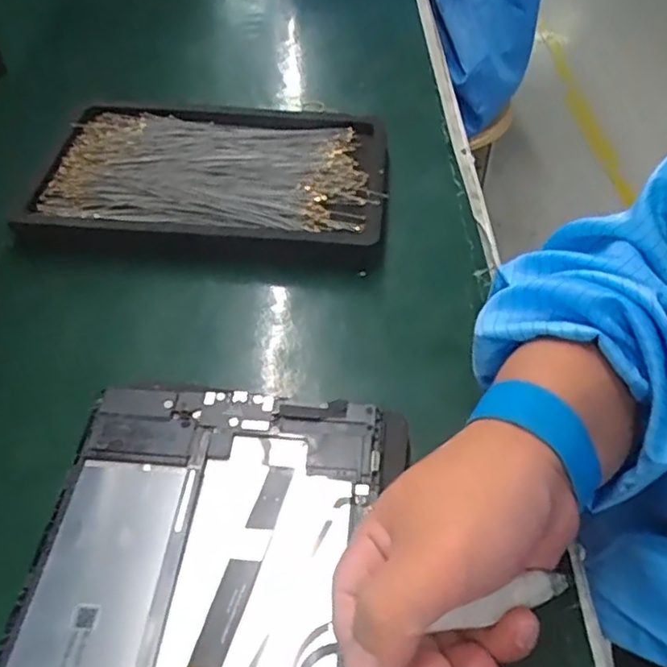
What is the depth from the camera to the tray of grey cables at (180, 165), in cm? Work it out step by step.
Edges: (43, 176), (385, 192)
Physical size across the line of sight ≈ 25.2 cm
Apparent size = √((385 - 43)² + (192 - 176)²) = 342 px
Focal length ≈ 650 px
Depth = focal length · physical size / apparent size = 650 · 25.2 / 342 = 47.9 cm
